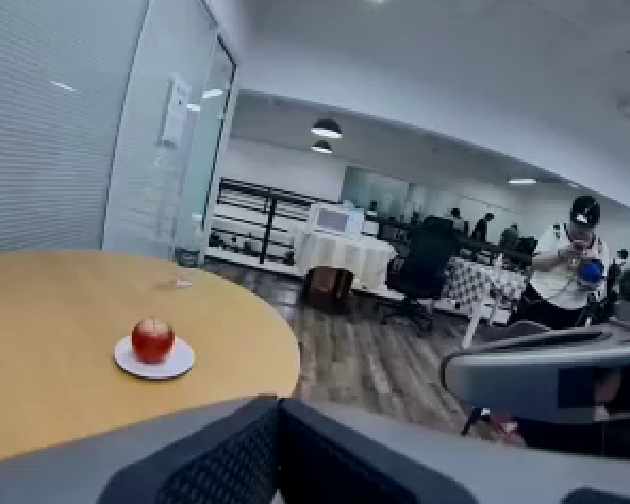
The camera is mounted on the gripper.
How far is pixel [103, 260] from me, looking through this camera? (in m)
0.95 m

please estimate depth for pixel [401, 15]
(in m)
3.27 m

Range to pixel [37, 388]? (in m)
0.37 m

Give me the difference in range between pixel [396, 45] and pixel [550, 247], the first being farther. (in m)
1.55 m

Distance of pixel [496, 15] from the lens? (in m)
3.10 m

